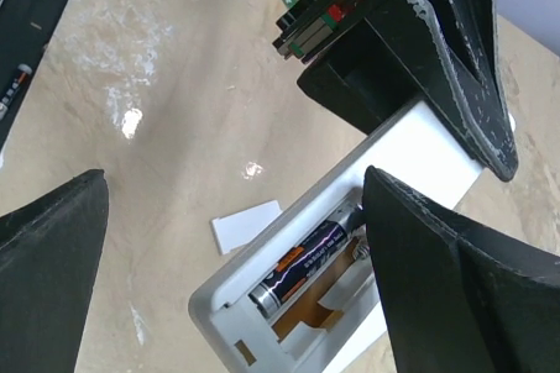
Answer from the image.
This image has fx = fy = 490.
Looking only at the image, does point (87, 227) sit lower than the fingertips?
Yes.
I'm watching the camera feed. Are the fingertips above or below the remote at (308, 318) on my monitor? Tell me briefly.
In the image, the fingertips are above the remote at (308, 318).
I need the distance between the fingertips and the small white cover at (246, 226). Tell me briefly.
Estimated at 23.1 cm.
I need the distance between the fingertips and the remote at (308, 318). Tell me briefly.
Estimated at 4.5 cm.
